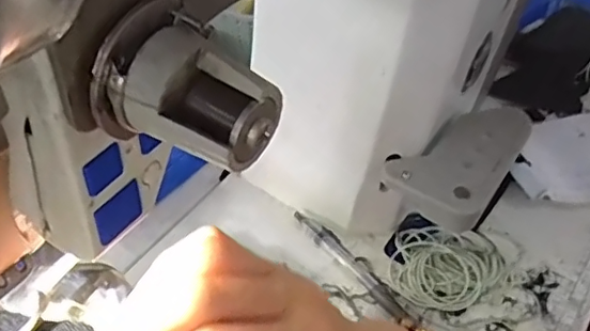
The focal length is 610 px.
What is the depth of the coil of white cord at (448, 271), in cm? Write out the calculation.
Opposite edges: (389, 272), (508, 272)
Physical size parallel to the image plane ≈ 9.2 cm
Size in the image = 508 − 389 = 119 px
Depth = focal length × physical size / size in the image = 610 × 9.2 / 119 = 47.2 cm
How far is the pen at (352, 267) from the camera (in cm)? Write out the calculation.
Opposite edges: (298, 211), (408, 320)
Physical size parallel to the image plane ≈ 11.6 cm
Size in the image = √((408 − 298)² + (320 − 211)²) = 155 px
Depth = focal length × physical size / size in the image = 610 × 11.6 / 155 = 45.7 cm
